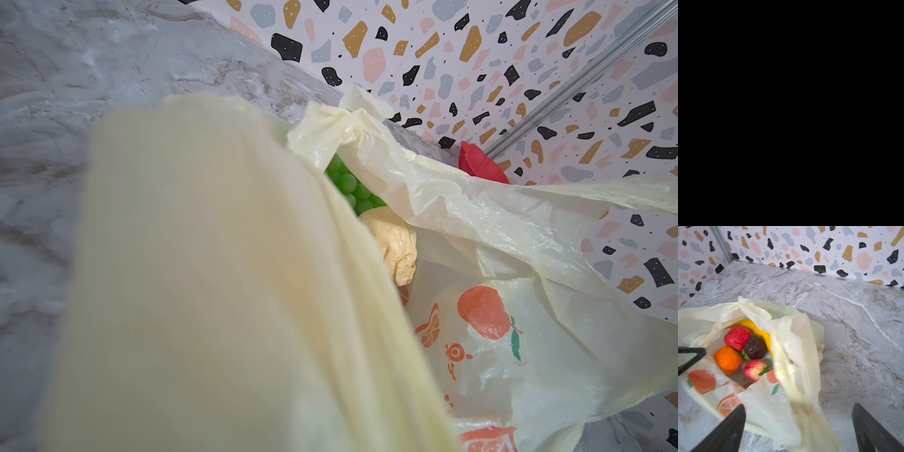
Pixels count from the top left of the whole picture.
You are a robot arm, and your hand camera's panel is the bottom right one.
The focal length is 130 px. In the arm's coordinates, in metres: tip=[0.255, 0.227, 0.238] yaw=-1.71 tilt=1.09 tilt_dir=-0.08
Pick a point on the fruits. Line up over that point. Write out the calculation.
Fruits: at (737, 337)
Going straight down, the gripper lands at: (811, 427)
Gap right in the image ≈ -0.186 m
Gap up in the image ≈ 0.184 m
Image right, in the arm's axes = (cos(yaw), sin(yaw)) = (cos(-1.71), sin(-1.71)) = (-0.139, -0.990)
Image up, in the arm's axes = (-sin(yaw), cos(yaw)) = (0.990, -0.139)
Move = gap right * image right + gap up * image up = -0.186 * (-0.139, -0.990) + 0.184 * (0.990, -0.139) = (0.208, 0.159) m
Target = tip + move = (0.255, 0.227) + (0.208, 0.159) = (0.463, 0.386) m
Distance to move = sqrt(0.208^2 + 0.159^2) = 0.262 m
Already lined up (within 0.02 m)? 0.262 >= 0.02, so no
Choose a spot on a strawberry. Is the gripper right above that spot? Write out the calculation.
Strawberry: at (755, 369)
Going straight down, the gripper lands at: (811, 427)
Gap right in the image ≈ -0.128 m
Gap up in the image ≈ 0.106 m
Image right, in the arm's axes = (cos(yaw), sin(yaw)) = (cos(-1.71), sin(-1.71)) = (-0.139, -0.990)
Image up, in the arm's axes = (-sin(yaw), cos(yaw)) = (0.990, -0.139)
Move = gap right * image right + gap up * image up = -0.128 * (-0.139, -0.990) + 0.106 * (0.990, -0.139) = (0.123, 0.112) m
Target = tip + move = (0.255, 0.227) + (0.123, 0.112) = (0.378, 0.339) m
Distance to move = sqrt(0.123^2 + 0.112^2) = 0.166 m
Lined up (within 0.02 m)? 0.166 >= 0.02, so no
